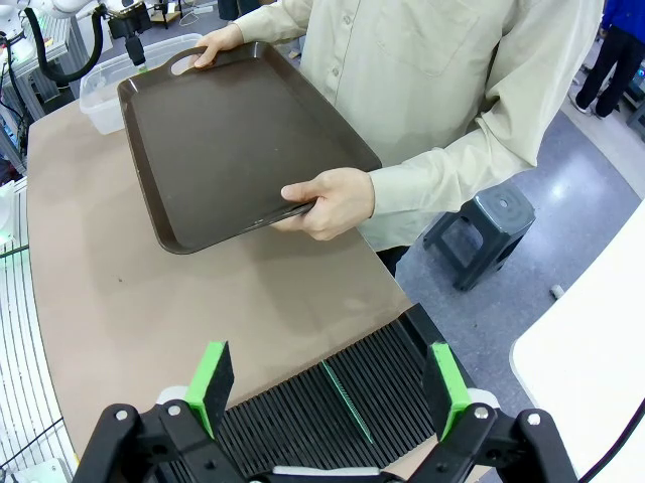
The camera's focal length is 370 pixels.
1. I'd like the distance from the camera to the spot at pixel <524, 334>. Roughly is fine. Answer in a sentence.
The spot at pixel <524, 334> appears at a camera distance of 57 cm.
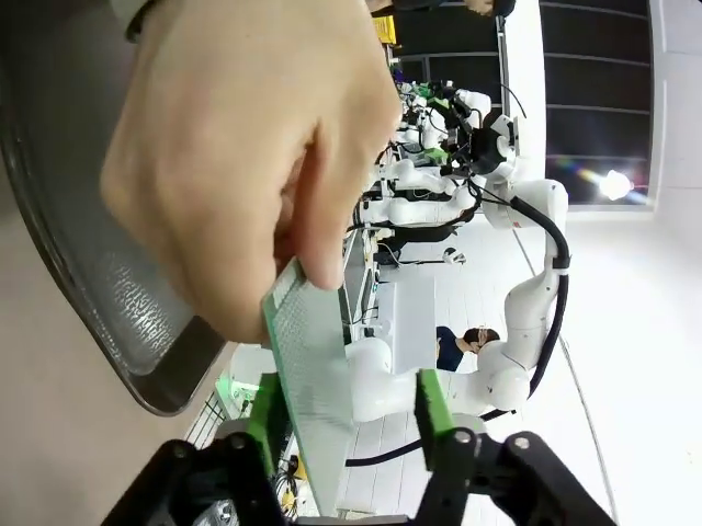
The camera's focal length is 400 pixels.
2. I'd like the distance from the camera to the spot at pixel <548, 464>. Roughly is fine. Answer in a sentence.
The spot at pixel <548, 464> appears at a camera distance of 9 cm.
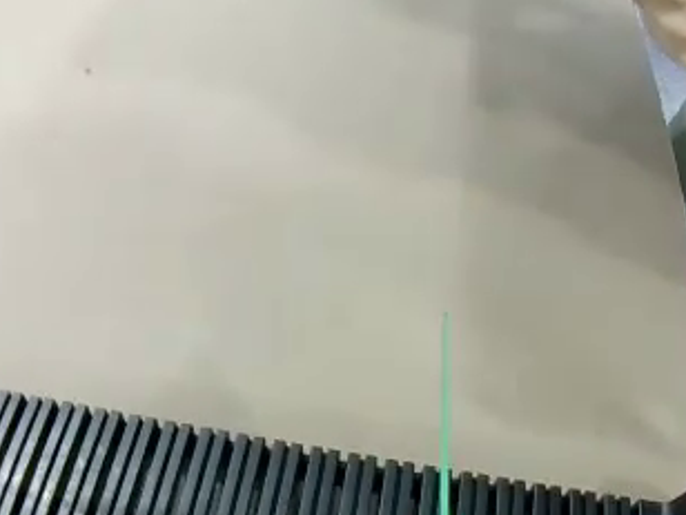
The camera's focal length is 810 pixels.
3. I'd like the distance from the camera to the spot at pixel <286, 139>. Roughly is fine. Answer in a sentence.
The spot at pixel <286, 139> appears at a camera distance of 50 cm.
